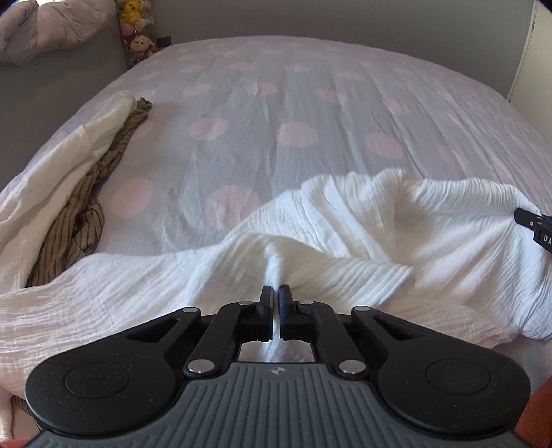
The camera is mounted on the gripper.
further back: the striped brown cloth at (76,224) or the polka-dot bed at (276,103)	The polka-dot bed.
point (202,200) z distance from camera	31.5 centimetres.
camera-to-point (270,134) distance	40.2 centimetres.
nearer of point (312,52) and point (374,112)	Point (374,112).
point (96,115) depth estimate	36.2 centimetres.
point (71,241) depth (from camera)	25.6 centimetres.
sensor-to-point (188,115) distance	44.3 centimetres.
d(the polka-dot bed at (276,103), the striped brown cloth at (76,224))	41.5 centimetres.
